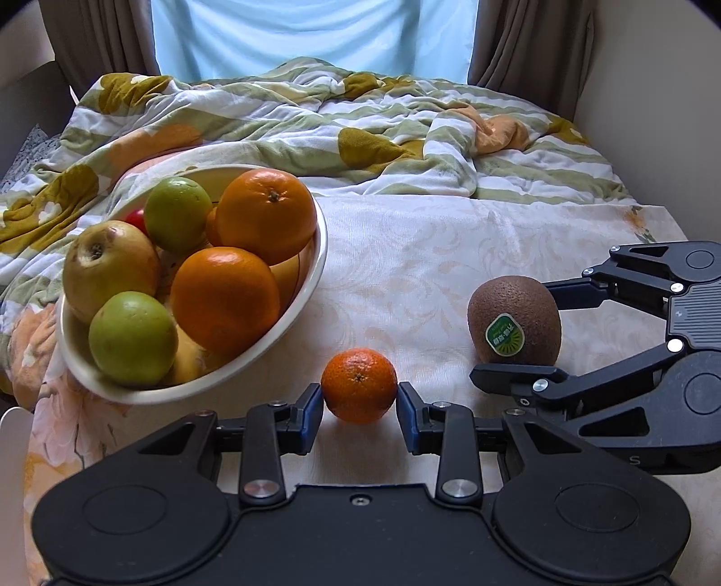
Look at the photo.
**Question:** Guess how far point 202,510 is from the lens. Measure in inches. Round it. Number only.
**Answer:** 2

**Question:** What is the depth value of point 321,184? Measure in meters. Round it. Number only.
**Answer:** 0.57

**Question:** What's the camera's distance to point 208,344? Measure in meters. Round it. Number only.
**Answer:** 0.15

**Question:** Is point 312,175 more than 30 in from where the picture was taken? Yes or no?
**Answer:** No

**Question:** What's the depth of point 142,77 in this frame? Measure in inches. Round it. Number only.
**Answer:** 24

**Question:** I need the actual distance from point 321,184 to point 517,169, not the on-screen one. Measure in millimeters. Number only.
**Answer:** 443

